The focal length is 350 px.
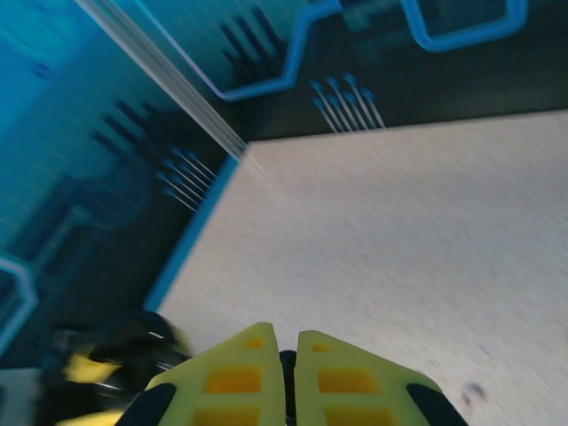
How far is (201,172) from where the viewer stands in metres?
0.905

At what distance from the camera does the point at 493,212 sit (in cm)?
46.8

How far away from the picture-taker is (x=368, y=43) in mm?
537

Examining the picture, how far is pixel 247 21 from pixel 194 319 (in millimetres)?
556

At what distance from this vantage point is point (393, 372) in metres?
0.067

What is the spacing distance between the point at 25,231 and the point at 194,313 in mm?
346

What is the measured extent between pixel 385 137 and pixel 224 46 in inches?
14.01

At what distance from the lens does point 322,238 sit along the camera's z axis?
2.002 ft

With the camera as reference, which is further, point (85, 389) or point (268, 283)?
point (268, 283)

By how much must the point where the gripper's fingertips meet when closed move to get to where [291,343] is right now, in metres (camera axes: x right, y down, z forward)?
(0.000, -0.006, -0.013)

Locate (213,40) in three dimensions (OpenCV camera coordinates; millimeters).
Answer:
(-139, -342, 669)

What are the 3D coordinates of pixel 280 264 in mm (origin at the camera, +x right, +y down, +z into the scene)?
(-10, 88, 634)

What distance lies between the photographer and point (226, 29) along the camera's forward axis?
63.3cm

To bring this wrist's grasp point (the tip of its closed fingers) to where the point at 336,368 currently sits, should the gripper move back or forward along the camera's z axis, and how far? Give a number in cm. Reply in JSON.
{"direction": "back", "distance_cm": 2.2}

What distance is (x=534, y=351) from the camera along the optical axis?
0.364 m

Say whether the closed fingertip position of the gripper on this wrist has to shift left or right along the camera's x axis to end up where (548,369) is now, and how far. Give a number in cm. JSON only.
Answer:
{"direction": "right", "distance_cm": 26.7}

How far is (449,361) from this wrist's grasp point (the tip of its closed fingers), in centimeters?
38.7

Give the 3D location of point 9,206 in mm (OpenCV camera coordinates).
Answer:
(-492, -18, 612)

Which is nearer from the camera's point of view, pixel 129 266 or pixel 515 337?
pixel 515 337

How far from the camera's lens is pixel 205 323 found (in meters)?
0.655

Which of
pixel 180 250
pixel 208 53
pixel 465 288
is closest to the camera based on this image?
pixel 465 288

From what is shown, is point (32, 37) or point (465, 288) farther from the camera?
point (32, 37)

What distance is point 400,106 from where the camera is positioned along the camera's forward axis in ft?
2.015

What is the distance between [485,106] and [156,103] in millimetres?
670

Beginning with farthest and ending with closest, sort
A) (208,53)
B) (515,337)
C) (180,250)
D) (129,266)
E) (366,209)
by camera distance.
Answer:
(180,250), (129,266), (208,53), (366,209), (515,337)

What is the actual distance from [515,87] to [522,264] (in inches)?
10.30

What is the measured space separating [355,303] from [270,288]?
0.167 metres
